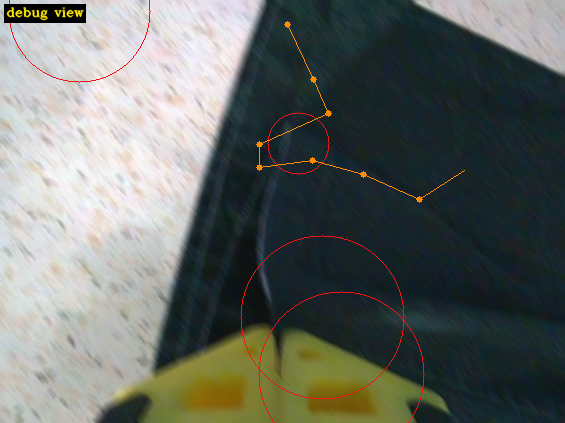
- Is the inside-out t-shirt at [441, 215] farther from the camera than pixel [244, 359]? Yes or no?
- yes
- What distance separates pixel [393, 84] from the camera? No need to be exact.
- roughly 22 cm
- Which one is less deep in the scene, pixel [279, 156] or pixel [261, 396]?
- pixel [261, 396]
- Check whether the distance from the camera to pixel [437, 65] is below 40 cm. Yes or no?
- yes
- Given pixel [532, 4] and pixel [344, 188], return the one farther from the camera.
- pixel [532, 4]
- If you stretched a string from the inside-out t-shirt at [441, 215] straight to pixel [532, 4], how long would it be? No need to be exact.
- roughly 17 cm
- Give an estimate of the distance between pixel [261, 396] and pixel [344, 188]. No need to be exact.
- roughly 15 cm
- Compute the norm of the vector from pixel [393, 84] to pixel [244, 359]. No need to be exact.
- roughly 18 cm
